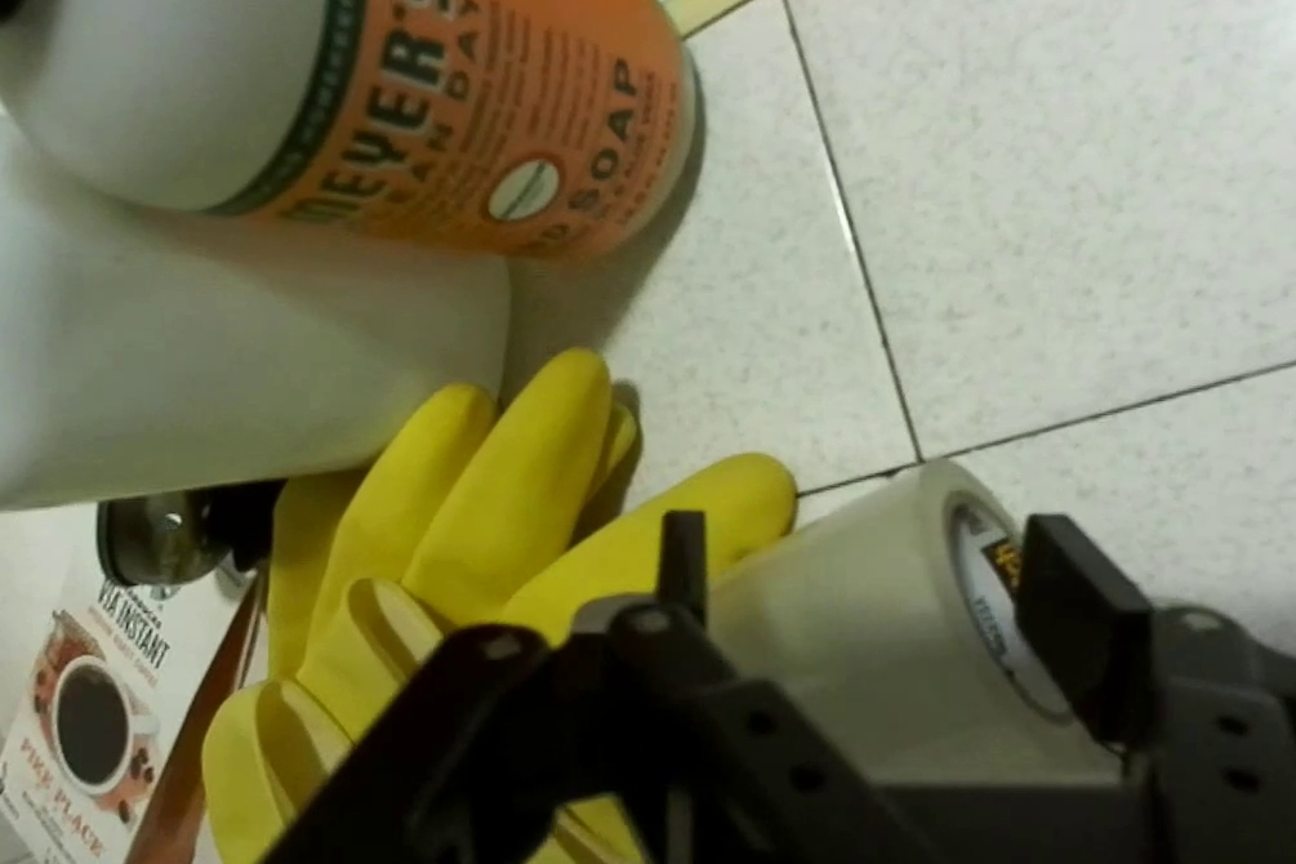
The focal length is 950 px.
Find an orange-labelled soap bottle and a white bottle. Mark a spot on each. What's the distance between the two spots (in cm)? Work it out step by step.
Orange-labelled soap bottle: at (462, 116), depth ≈ 15.5 cm
White bottle: at (154, 337), depth ≈ 16.5 cm
Gap across the image ≈ 6.6 cm
Depth gap = 16.5 - 15.5 = 1.0 cm
Distance = sqrt(gap across the image^2 + depth gap^2) = sqrt(6.6^2 + 1.0^2) = 6.7 cm
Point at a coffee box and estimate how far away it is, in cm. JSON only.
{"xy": [93, 721], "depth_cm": 34.1}
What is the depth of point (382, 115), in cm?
14.3
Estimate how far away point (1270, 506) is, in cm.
16.9
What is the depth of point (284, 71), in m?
0.129
